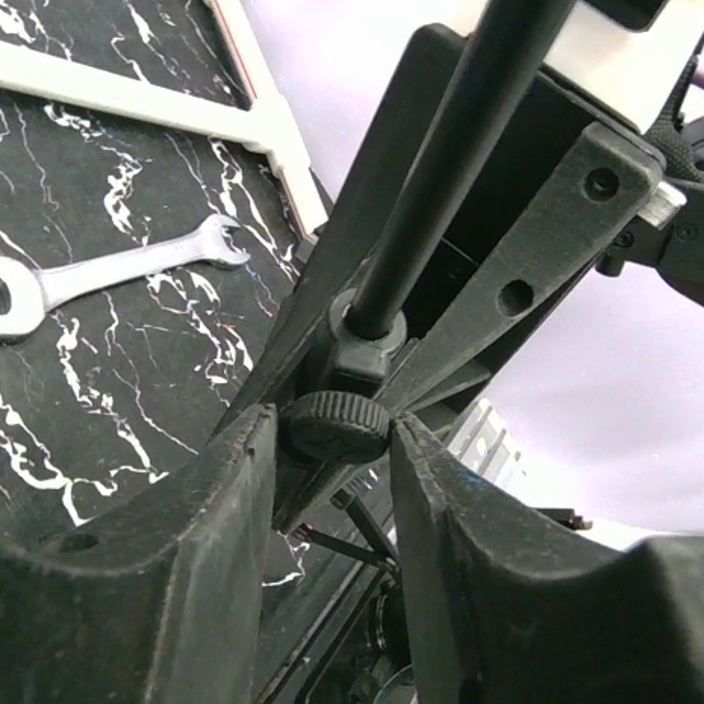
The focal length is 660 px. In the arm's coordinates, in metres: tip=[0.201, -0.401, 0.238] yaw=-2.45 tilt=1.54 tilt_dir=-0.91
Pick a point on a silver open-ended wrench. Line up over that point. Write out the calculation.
Silver open-ended wrench: pixel (37, 291)
Where the gripper would land: (328, 424)
Error right in the image ~ -0.016 m
Error up in the image ~ 0.159 m
Image right, in the arm's axes = (cos(yaw), sin(yaw)) = (cos(-2.45), sin(-2.45)) = (-0.770, -0.638)
Image up, in the arm's axes = (-sin(yaw), cos(yaw)) = (0.638, -0.770)
Move = error right * image right + error up * image up = -0.016 * (-0.770, -0.638) + 0.159 * (0.638, -0.770) = (0.114, -0.112) m
Target = tip + move = (0.201, -0.401) + (0.114, -0.112) = (0.315, -0.513) m
Distance to move = sqrt(0.114**2 + (-0.112)**2) = 0.160 m
Lined up before the move (within 0.02 m)? 0.160 >= 0.02, so no
